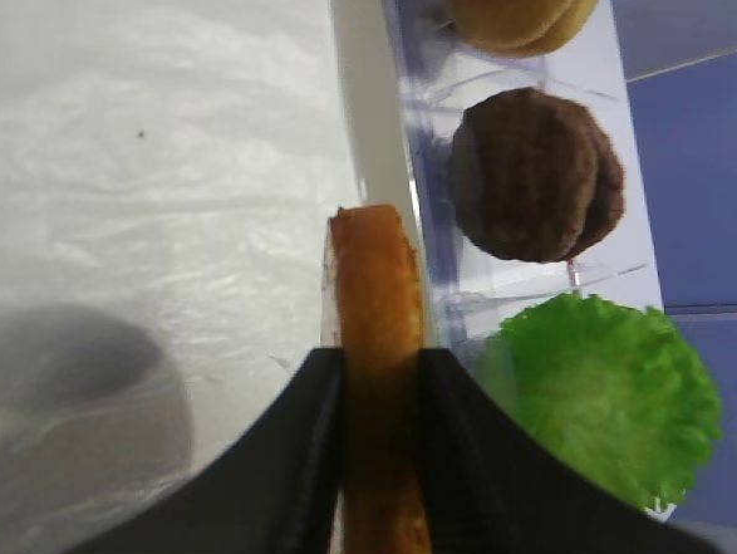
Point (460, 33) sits 13.5 in from the camera.
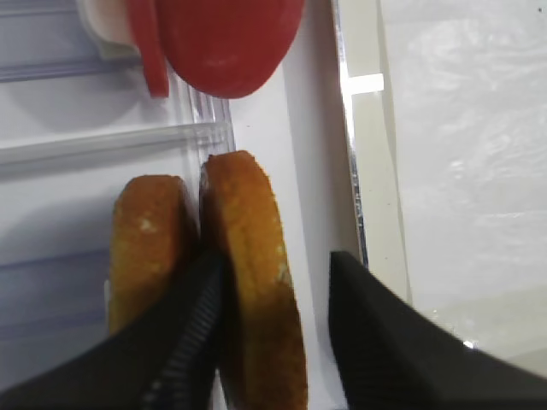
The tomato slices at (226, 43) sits 6.2 in from the camera.
